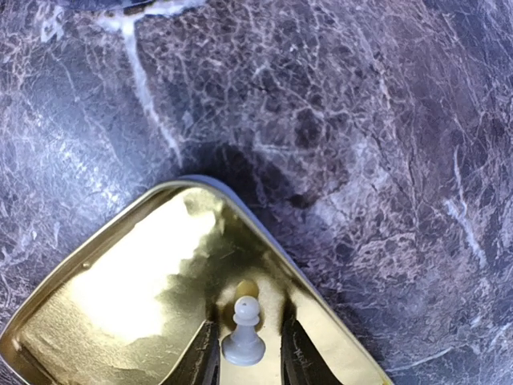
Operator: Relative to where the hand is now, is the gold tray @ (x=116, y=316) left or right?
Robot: Left.
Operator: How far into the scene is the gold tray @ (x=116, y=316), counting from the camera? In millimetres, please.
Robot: 92mm.
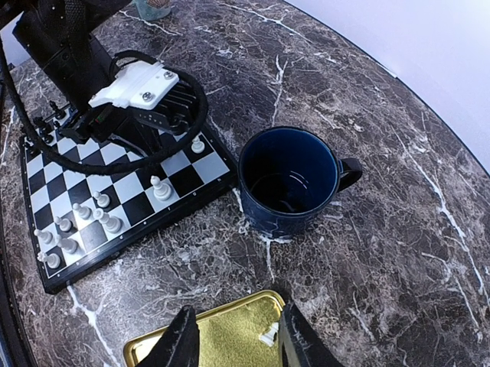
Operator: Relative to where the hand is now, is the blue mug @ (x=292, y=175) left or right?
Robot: Right.
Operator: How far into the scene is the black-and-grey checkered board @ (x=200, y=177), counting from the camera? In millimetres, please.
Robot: 294mm.
